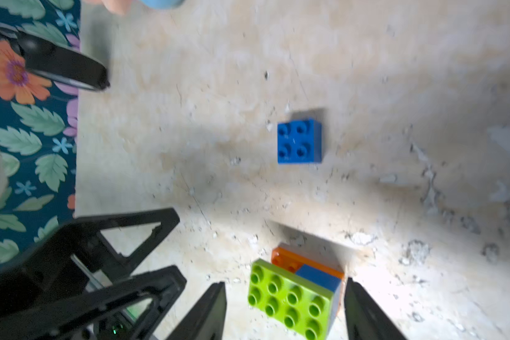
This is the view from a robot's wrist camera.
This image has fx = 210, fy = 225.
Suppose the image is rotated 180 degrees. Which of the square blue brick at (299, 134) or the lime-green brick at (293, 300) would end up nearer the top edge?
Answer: the lime-green brick
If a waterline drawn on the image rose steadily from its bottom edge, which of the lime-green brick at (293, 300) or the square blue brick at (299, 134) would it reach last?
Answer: the square blue brick
